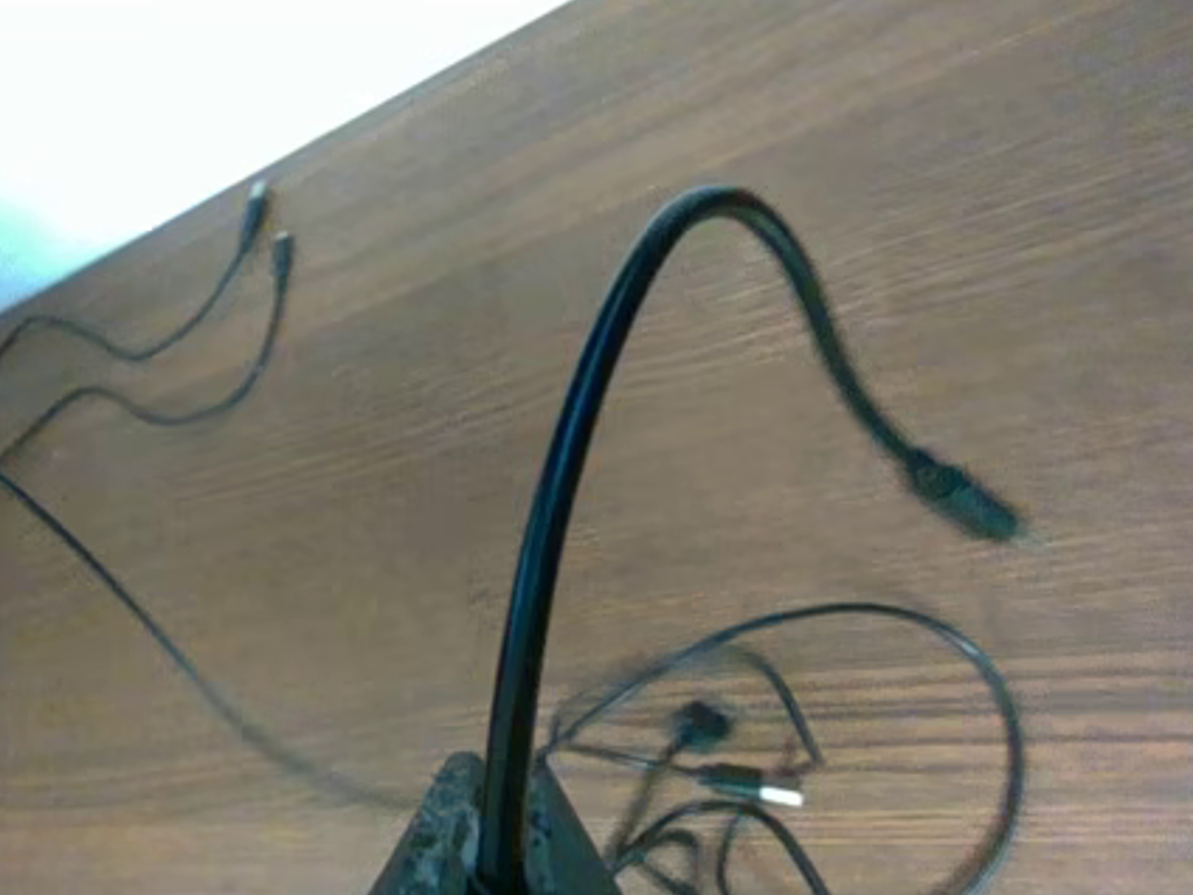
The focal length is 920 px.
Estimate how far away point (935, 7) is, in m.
0.390
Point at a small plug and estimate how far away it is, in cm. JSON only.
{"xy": [941, 482], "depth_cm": 33.7}
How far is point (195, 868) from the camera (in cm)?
49.1
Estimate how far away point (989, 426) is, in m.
0.333
